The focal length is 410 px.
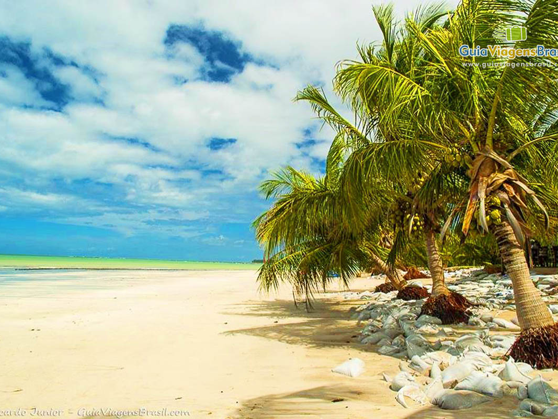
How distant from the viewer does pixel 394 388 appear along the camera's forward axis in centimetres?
450

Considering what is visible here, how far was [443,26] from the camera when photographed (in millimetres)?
7296

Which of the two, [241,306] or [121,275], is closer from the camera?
[241,306]

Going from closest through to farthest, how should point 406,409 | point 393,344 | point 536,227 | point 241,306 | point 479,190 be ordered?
point 406,409 → point 479,190 → point 393,344 → point 536,227 → point 241,306

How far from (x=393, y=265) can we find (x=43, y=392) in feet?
28.1

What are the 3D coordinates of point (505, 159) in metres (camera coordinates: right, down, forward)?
(3.12, -0.69, 5.62)

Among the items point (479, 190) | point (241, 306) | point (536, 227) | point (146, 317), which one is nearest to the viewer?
point (479, 190)

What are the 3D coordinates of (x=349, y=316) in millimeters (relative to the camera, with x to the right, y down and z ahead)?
(1902, 2877, 11057)

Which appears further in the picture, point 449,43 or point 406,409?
point 449,43

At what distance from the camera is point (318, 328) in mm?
9355

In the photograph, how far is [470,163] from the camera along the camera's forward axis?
18.7ft

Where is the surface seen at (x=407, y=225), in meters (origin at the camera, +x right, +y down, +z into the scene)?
(2.75, 0.35, 8.76)

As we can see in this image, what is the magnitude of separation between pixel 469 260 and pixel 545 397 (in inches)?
1011

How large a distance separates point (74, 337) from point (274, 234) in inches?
195

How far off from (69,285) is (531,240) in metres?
24.5

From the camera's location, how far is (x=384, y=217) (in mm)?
10211

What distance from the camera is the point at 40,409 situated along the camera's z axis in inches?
177

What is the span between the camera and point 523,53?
5.21 meters

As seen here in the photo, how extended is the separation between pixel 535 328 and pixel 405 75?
3.96 meters

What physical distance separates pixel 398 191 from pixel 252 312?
6224 mm

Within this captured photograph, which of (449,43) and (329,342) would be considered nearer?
(449,43)

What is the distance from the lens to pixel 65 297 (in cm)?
1685

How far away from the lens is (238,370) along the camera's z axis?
5.87 metres
